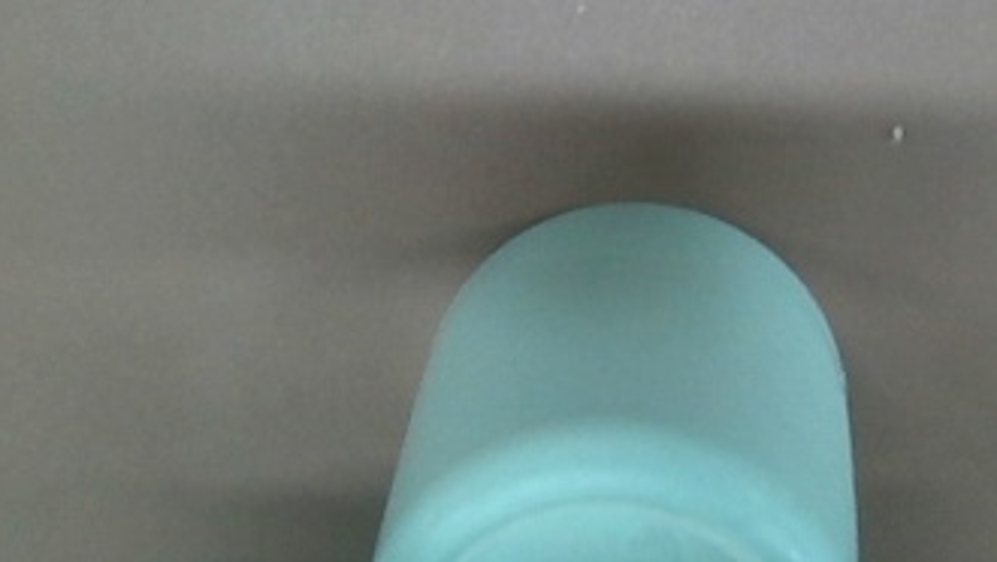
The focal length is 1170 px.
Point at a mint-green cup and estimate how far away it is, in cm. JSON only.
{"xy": [617, 539], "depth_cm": 12.2}
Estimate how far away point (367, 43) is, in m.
0.196
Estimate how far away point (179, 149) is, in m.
0.199
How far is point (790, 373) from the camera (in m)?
0.162
